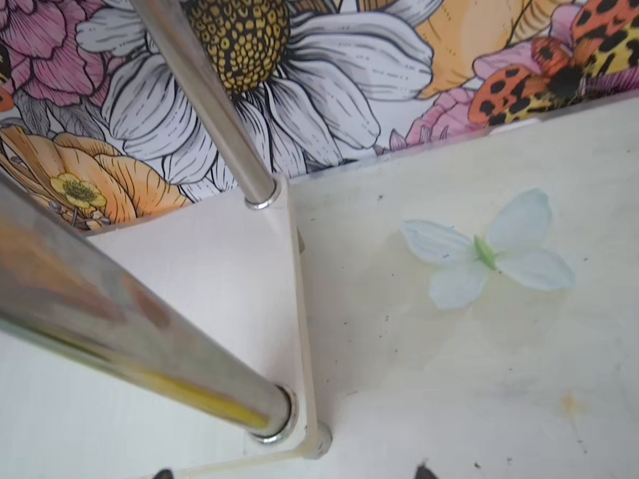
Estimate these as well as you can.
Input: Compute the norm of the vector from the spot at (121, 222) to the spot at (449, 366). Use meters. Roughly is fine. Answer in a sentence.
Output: The vector from the spot at (121, 222) to the spot at (449, 366) has a length of 0.45 meters.
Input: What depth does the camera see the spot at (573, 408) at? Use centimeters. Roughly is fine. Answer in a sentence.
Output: The spot at (573, 408) sits 20 centimeters from the camera.
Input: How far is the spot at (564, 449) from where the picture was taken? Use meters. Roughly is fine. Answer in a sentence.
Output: In camera coordinates, the spot at (564, 449) has a depth of 0.19 meters.
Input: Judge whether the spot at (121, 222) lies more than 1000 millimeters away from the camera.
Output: no
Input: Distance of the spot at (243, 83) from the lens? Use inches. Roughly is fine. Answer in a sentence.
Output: The spot at (243, 83) appears at a camera distance of 13 inches.
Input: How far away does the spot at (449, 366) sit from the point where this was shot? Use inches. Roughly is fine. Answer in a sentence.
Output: The spot at (449, 366) is at a depth of 9 inches.
